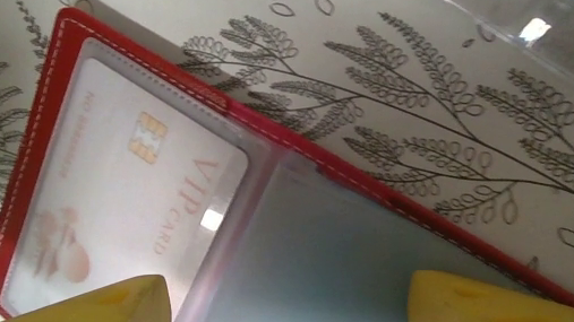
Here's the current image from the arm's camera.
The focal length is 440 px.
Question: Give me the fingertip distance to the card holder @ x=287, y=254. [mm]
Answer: 14 millimeters

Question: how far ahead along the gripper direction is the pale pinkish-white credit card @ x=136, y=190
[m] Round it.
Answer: 0.03 meters

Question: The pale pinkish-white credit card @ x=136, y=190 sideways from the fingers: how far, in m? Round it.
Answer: left by 0.04 meters

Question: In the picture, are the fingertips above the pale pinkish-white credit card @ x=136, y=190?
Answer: no

